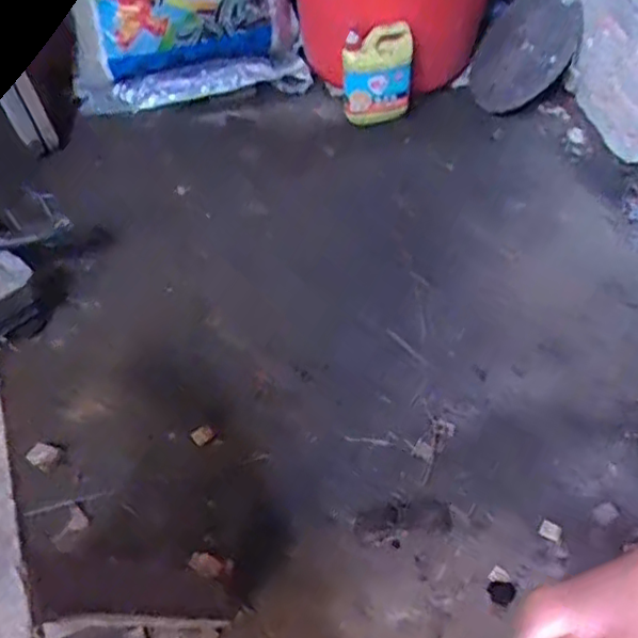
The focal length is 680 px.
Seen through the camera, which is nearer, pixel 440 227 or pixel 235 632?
pixel 235 632

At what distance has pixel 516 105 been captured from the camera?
155.0 centimetres

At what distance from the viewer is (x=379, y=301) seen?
1311 mm

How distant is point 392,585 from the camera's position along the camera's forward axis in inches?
35.03

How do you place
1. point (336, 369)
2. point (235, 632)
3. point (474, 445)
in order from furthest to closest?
point (336, 369)
point (474, 445)
point (235, 632)

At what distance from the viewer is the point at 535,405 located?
1059 mm

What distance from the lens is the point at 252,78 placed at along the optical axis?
5.503 ft

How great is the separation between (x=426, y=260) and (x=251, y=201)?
0.410 m

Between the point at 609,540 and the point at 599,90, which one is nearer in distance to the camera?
the point at 609,540

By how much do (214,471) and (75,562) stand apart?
0.727ft

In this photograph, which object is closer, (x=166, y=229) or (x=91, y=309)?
(x=91, y=309)

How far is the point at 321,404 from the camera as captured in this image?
3.788ft

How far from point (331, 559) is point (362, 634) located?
3.99 inches

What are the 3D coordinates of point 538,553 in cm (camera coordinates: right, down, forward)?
(29.3, 31.3, 90.9)

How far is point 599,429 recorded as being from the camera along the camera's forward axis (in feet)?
3.403

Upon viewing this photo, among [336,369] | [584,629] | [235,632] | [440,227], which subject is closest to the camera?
[584,629]

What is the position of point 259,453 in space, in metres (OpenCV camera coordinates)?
(-0.089, 0.202, 1.015)

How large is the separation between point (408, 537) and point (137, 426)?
447 millimetres

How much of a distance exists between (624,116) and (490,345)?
53.5 cm

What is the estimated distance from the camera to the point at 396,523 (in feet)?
3.059

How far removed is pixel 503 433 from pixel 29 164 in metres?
1.101

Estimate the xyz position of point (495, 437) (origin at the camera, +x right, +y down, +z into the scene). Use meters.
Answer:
(0.263, 0.177, 1.011)

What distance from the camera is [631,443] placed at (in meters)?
1.021
